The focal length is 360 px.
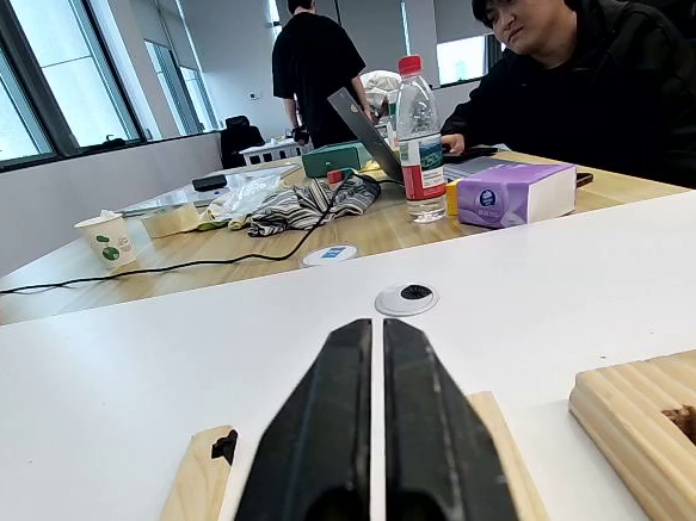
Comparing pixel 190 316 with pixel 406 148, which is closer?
pixel 190 316

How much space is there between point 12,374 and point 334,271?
1.067 feet

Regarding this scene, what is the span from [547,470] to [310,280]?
29.9 cm

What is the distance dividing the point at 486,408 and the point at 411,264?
23.1cm

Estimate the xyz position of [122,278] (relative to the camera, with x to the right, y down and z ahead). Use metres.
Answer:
(-0.376, 0.032, 0.629)

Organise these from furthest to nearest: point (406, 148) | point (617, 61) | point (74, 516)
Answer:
point (617, 61) → point (406, 148) → point (74, 516)

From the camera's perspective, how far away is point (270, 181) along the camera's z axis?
81.5 centimetres

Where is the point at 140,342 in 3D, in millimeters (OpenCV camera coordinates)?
(-201, 81, 358)

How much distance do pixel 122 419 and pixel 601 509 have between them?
0.292 m

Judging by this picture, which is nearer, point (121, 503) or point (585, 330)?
point (121, 503)

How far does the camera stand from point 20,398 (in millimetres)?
309

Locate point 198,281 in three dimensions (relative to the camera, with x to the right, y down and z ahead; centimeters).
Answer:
(-21.6, 3.3, 53.8)

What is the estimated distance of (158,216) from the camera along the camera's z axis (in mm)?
874

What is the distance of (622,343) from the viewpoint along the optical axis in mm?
220

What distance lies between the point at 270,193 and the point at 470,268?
1.727 feet

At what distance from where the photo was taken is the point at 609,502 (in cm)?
13.7

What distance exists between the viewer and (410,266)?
0.393 metres

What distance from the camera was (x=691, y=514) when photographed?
0.346ft

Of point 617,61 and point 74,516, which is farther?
point 617,61

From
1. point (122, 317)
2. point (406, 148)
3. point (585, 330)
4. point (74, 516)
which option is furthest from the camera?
point (406, 148)

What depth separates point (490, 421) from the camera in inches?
6.75

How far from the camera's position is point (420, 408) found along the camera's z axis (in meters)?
0.062

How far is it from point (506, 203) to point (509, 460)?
1.235 feet
